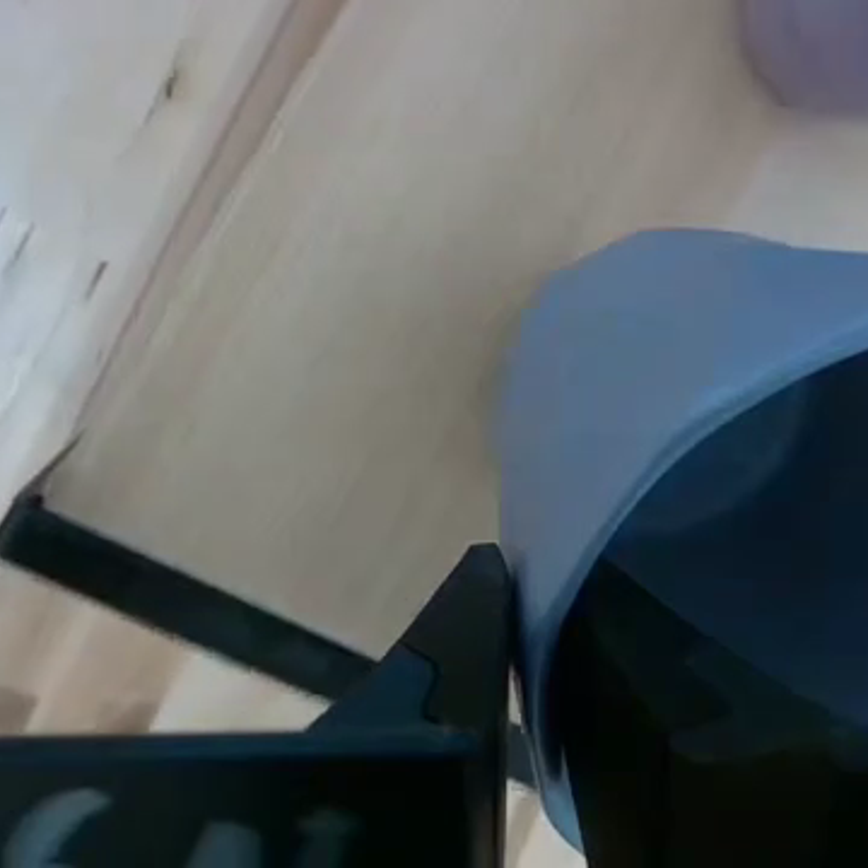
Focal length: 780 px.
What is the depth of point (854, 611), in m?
0.137
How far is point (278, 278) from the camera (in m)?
0.167
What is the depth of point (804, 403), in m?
0.153
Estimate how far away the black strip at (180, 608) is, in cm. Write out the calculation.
Real size ≈ 1.1 cm
Edge pixels: (168, 633), (195, 579)
Apparent size = √((195 - 168)² + (633 - 579)²) = 60 px
Depth = focal length · real size / apparent size = 780 · 1.1 / 60 = 14.3 cm
